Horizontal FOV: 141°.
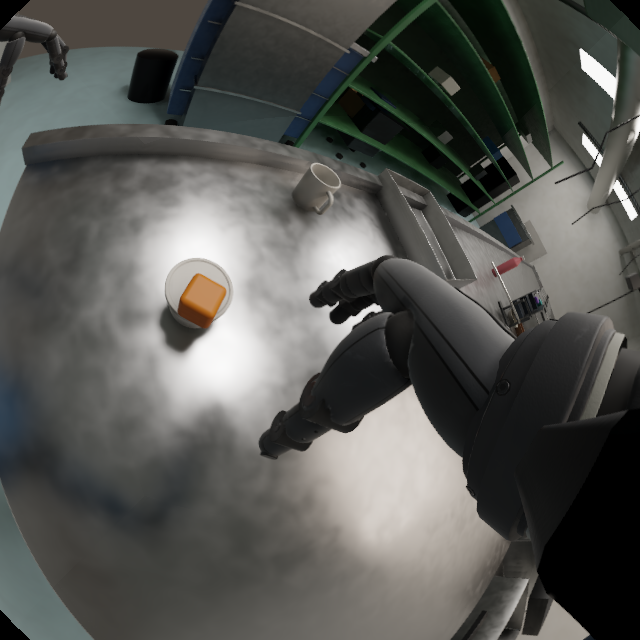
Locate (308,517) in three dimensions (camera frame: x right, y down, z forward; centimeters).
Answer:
(-2.0, 33.9, 35.7)

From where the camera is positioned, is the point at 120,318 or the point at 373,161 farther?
the point at 373,161

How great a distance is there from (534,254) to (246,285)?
8.31 m

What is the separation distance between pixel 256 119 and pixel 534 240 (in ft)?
25.34

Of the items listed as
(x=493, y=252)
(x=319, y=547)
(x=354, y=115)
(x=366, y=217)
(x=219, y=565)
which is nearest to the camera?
(x=219, y=565)

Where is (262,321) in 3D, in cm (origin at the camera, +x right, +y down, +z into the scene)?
(-10.2, 0.3, 45.2)

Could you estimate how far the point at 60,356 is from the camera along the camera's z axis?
23.6 cm

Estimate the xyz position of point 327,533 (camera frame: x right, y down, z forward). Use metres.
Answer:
(0.014, 0.386, 0.359)

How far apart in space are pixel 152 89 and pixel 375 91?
8.013ft

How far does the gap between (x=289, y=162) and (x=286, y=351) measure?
1.715ft

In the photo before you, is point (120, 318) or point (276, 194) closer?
point (120, 318)

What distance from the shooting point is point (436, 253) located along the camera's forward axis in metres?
1.02

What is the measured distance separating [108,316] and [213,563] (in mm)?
406

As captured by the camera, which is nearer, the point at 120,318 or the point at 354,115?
the point at 120,318

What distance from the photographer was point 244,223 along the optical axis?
0.51 meters

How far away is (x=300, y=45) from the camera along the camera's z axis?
1.09 metres

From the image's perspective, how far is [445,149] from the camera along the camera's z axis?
324.5 cm

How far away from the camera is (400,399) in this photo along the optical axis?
579mm

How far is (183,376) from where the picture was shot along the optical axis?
1.123 ft

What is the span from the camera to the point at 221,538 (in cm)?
27.1

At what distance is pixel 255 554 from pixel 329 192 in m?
0.74

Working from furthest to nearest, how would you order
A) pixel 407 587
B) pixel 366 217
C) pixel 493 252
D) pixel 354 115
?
pixel 354 115 > pixel 493 252 > pixel 366 217 > pixel 407 587

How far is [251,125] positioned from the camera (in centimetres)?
172.5
